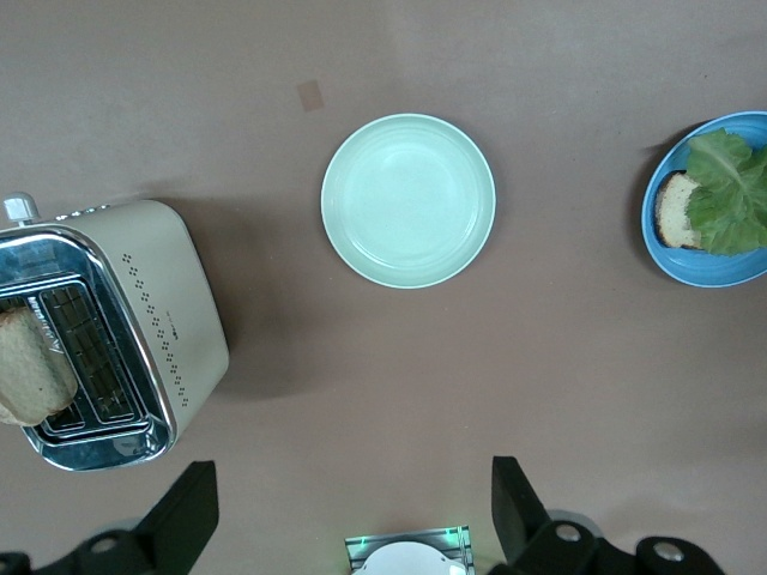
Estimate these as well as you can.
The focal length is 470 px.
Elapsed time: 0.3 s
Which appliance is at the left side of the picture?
A toaster

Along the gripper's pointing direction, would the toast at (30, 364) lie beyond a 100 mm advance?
Yes.

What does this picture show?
It shows a top-down view of a surface with a toaster holding bread, an empty pale green plate, and a blue dish with bread and a leafy green, with black gripper parts at the bottom edge.

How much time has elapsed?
0.3 s

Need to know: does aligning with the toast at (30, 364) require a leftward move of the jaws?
Yes.

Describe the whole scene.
A cream and chrome toaster with a slice of bread in it sits at the left on a plain greyish-brown surface. An empty pale green plate is near the upper middle, and a blue dish with bread and a green leaf is at the right. Dark mechanical parts reach in from the bottom edge.

